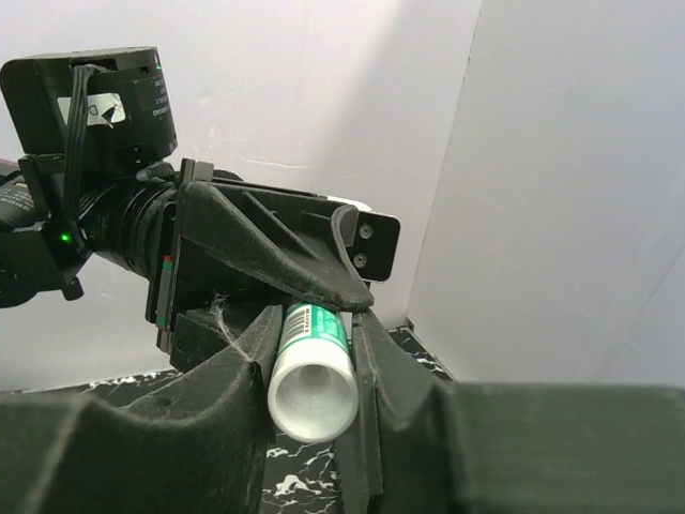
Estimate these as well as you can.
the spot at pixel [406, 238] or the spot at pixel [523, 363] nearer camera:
The spot at pixel [523, 363]
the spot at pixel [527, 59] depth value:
68 cm
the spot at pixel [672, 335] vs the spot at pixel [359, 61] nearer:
The spot at pixel [672, 335]
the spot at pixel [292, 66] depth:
65 cm
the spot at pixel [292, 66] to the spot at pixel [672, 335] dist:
59 cm
